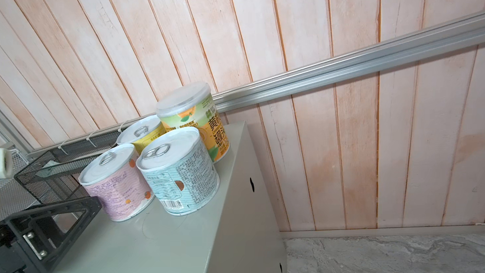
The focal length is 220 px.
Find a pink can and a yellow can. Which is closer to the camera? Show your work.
Pink can: at (111, 179), depth ≈ 25.2 cm
Yellow can: at (146, 129), depth ≈ 32.1 cm
Depths: 25.2 < 32.1
Closer to the camera: pink can
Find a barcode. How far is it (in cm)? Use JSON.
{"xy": [171, 204], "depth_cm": 24.1}
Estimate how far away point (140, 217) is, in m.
0.270
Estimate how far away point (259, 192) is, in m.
0.384
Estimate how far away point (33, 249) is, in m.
0.218
